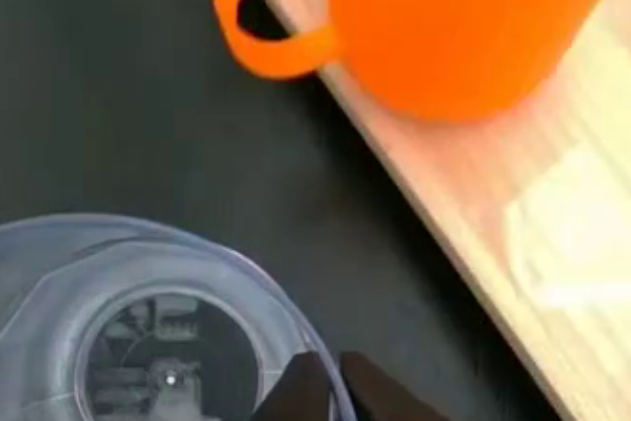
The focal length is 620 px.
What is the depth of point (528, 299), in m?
0.20
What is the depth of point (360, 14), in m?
0.17
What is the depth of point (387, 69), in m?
0.19
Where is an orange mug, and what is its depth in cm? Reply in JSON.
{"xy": [457, 12], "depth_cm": 15.5}
